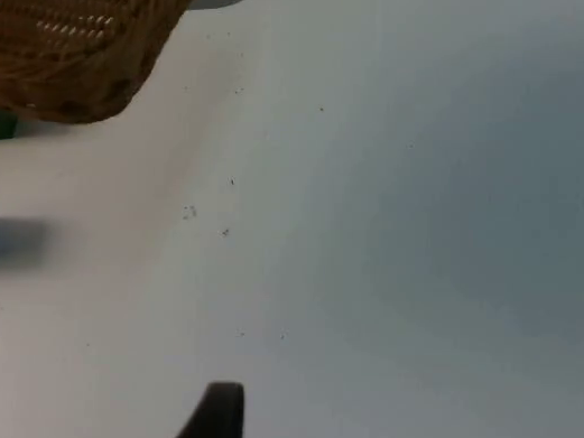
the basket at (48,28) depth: 382 mm
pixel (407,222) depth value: 522 mm
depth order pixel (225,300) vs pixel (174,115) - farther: Pixel (174,115)
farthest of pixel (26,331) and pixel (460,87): Pixel (460,87)
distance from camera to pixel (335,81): 648 mm
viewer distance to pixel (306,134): 598 mm
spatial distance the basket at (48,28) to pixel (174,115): 244 mm
